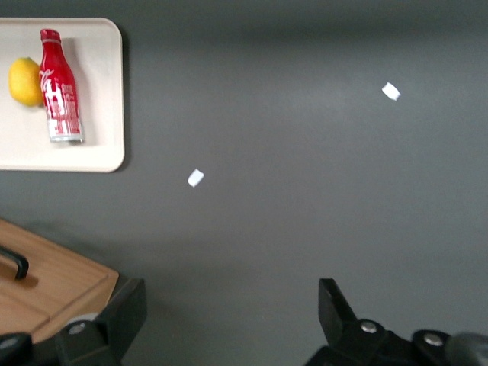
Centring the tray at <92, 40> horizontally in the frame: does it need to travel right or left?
right

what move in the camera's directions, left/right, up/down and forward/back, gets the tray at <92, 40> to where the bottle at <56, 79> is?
left 4.2 cm; down 8.4 cm; back 3.5 cm

